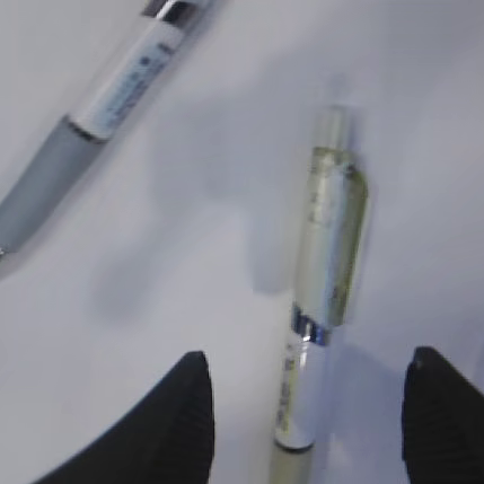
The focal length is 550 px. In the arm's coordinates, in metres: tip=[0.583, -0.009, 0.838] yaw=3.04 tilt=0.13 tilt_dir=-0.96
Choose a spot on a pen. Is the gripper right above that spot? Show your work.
Pen: pixel (77, 140)
Spot straight below the gripper: (312, 302)
Offset right in the picture ≈ -0.062 m
Offset up in the picture ≈ 0.043 m
Picture right, in the arm's axes = (cos(yaw), sin(yaw)) = (cos(3.04), sin(3.04)) = (-0.995, 0.101)
Picture up, in the arm's axes = (-sin(yaw), cos(yaw)) = (-0.101, -0.995)
Move = offset right * picture right + offset up * picture up = -0.062 * (-0.995, 0.101) + 0.043 * (-0.101, -0.995) = (0.057, -0.049) m
Target = tip + move = (0.583, -0.009) + (0.057, -0.049) = (0.640, -0.058) m
Distance to move = sqrt(0.057^2 + (-0.049)^2) = 0.075 m
Lined up (within 0.02 m)? 0.075 >= 0.02, so no
